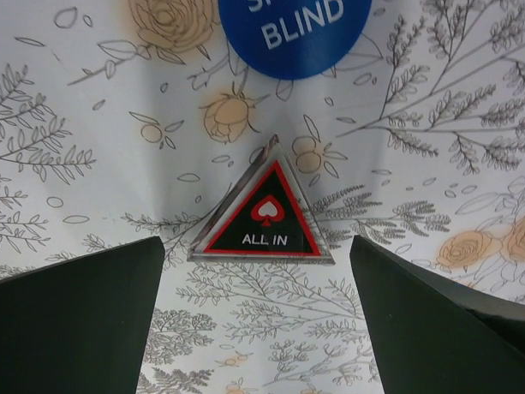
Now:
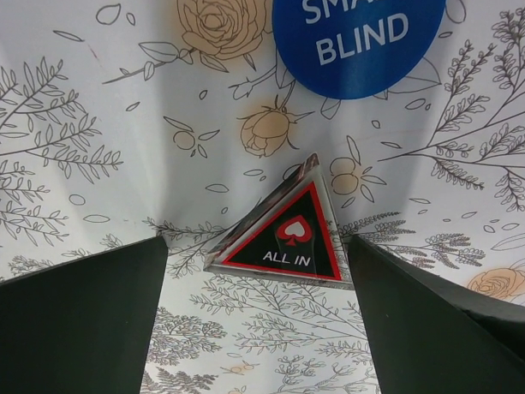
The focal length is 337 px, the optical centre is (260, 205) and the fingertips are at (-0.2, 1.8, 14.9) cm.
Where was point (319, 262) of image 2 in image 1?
[296, 239]
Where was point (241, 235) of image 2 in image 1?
[217, 221]
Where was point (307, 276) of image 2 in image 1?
[285, 255]
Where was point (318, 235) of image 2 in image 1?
[290, 214]
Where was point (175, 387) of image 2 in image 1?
[172, 387]
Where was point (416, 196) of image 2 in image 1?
[377, 168]
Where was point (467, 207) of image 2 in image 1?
[426, 174]
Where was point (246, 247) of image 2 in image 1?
[224, 233]
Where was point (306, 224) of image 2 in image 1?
[277, 204]
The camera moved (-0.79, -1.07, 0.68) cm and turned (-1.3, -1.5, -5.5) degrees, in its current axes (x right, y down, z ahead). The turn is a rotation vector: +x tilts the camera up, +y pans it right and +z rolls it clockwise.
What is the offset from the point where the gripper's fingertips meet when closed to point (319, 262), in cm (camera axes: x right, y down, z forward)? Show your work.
Same point in image 1: (296, 239)
Lens distortion: small
Without the rotation = (296, 239) rotated by (1.3, 1.5, 5.5) degrees = (302, 235)
Shift in y = 235 − 262 = -27 px
Pixels from centre = 235 − 205 = 30 px
Depth = (focal length × move down − pixels from centre × move ahead) / shift = (337 × (-1.07) − 30 × 0.68) / (-27) = (-360.59 − 20.4) / (-27) = -380.99 / (-27) = 14.1 cm
Right of the camera = (x − centre x) × depth / focal length = (319 − 260) × 14.1 / 337 = 2.5 cm
Down from the camera = (y − centre y) × depth / focal length = (262 − 205) × 14.1 / 337 = 2.4 cm
From the fingertips = (right, down, depth) − fingertips = (2.5, 2.4, 14.1) − (-0.2, 1.8, 14.9) = (2.7, 0.6, -0.8) cm
Between the fingers? maybe
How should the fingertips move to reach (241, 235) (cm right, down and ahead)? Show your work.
Same point in image 1: (217, 221)
Lens distortion: small
Without the rotation = (217, 221) rotated by (1.3, 1.5, 5.5) degrees = (225, 210)
Shift in y = 210 − 235 = -25 px
Pixels from centre = 210 − 205 = 5 px
Depth = (focal length × move down − pixels from centre × move ahead) / shift = (337 × (-1.07) − 5 × 0.68) / (-25) = (-360.59 − 3.4) / (-25) = -363.99 / (-25) = 14.6 cm
Right of the camera = (x − centre x) × depth / focal length = (241 − 260) × 14.6 / 337 = -0.8 cm
Down from the camera = (y − centre y) × depth / focal length = (235 − 205) × 14.6 / 337 = 1.3 cm
From the fingertips = (right, down, depth) − fingertips = (-0.8, 1.3, 14.6) − (-0.2, 1.8, 14.9) = (-0.6, -0.5, -0.3) cm
Between the fingers? yes
